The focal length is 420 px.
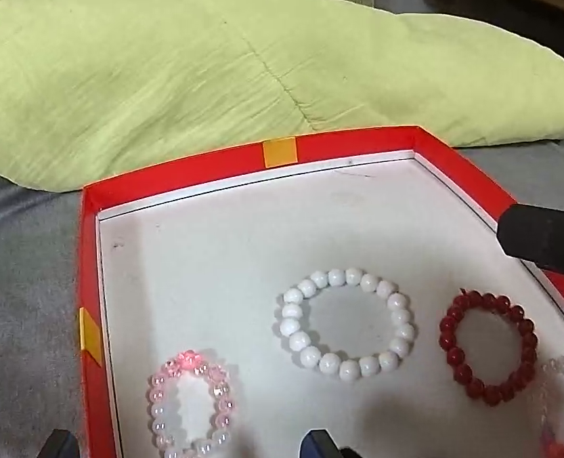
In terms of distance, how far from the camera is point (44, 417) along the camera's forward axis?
0.159 meters

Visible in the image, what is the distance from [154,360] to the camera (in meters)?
0.184

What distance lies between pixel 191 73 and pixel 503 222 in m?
0.242

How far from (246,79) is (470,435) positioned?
27.9 cm

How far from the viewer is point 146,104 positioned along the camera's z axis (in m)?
0.294

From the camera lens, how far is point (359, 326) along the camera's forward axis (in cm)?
20.1

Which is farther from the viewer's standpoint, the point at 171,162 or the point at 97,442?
the point at 171,162

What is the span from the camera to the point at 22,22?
0.253m

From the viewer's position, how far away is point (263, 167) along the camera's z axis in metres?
0.304

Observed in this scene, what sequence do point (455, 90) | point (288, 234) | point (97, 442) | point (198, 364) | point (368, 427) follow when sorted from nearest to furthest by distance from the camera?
1. point (97, 442)
2. point (368, 427)
3. point (198, 364)
4. point (288, 234)
5. point (455, 90)

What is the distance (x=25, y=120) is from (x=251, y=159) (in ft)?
0.552

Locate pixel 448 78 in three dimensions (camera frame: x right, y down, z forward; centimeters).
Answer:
(15.9, -14.6, 35.1)

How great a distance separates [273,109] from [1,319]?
0.826ft

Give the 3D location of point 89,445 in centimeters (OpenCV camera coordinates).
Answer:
(-6.8, 7.7, 12.3)

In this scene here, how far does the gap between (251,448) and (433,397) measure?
86mm

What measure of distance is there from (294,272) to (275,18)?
0.706ft

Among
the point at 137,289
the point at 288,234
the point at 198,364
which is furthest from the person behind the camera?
the point at 288,234

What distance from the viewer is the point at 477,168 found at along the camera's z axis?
0.920ft

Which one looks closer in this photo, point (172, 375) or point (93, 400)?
point (93, 400)

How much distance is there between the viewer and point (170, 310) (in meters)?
0.209

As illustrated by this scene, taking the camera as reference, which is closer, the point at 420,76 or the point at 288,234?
the point at 288,234

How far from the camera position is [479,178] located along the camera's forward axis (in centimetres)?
28.0

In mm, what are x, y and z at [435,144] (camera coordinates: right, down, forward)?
(124, -72, 318)
